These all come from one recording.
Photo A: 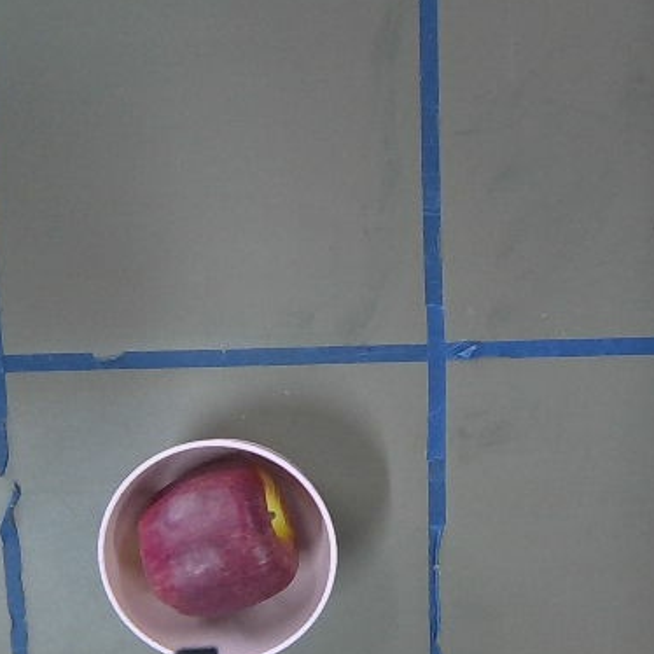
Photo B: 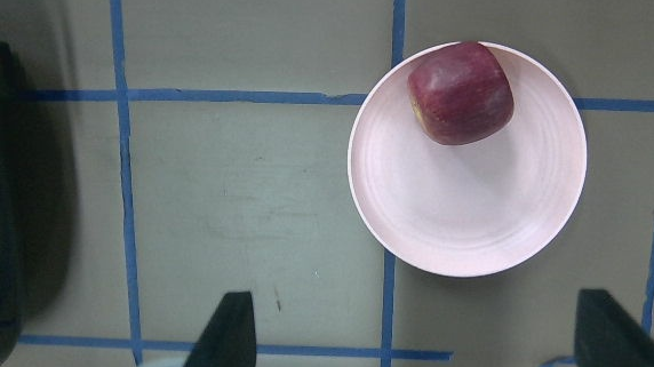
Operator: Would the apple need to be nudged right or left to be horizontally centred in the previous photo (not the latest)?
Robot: right
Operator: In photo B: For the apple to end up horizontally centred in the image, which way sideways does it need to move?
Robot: left
